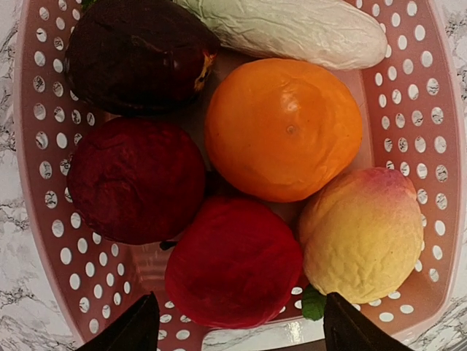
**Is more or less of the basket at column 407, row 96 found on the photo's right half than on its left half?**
More.

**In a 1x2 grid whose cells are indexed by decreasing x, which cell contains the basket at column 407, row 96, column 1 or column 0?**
Column 0.

